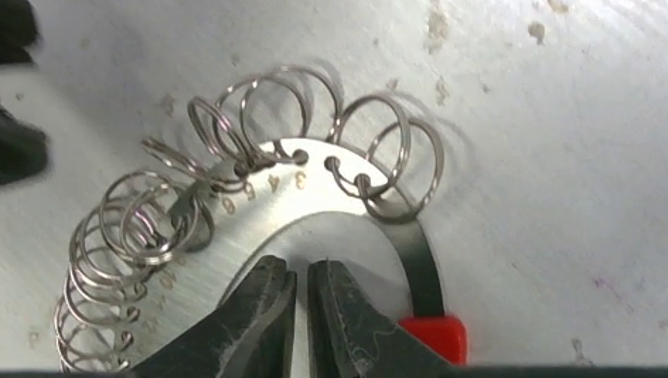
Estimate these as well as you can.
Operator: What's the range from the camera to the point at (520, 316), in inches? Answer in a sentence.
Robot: The point at (520, 316) sits 5.4 inches from the camera.
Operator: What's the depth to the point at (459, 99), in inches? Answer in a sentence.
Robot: The depth of the point at (459, 99) is 5.3 inches.
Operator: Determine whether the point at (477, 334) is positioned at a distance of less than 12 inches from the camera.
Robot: yep
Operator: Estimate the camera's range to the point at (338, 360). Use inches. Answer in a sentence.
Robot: The point at (338, 360) sits 3.4 inches from the camera.
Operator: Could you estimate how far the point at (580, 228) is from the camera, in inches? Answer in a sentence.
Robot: The point at (580, 228) lies at roughly 5.1 inches from the camera.
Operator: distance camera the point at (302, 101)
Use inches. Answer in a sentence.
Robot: Measured from the camera, the point at (302, 101) is 5.7 inches away.
